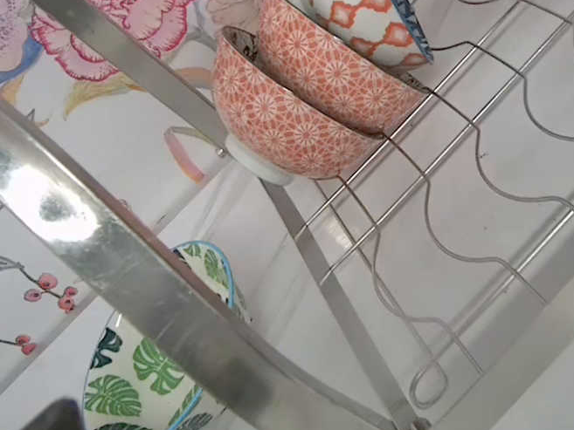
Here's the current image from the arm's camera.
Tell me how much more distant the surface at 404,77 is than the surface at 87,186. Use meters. 0.136
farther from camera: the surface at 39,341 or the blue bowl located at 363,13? surface at 39,341
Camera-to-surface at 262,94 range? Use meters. 0.310
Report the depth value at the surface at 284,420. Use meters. 0.202
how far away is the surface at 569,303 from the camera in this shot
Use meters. 0.212
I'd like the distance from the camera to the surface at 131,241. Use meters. 0.184
